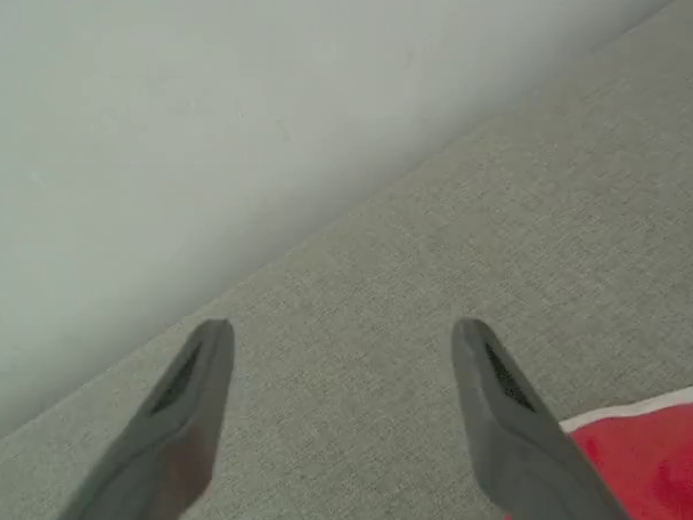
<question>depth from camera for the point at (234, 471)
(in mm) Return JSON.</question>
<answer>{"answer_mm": 264}</answer>
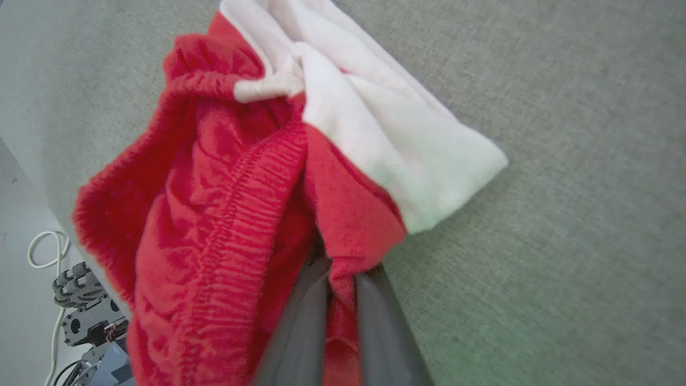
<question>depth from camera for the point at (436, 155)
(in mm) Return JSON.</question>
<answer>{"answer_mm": 89}</answer>
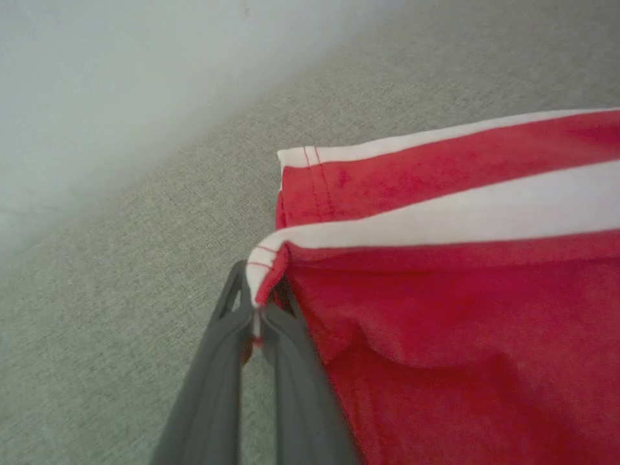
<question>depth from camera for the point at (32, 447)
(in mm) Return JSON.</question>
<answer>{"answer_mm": 117}</answer>
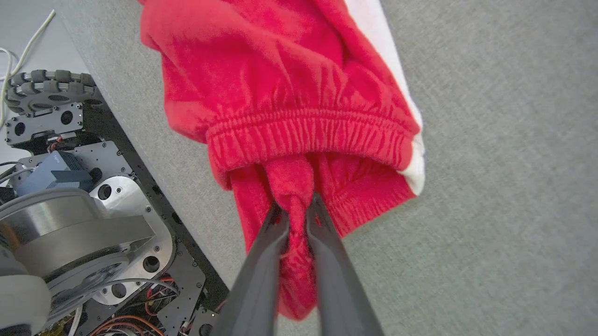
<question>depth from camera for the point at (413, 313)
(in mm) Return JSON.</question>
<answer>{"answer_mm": 130}</answer>
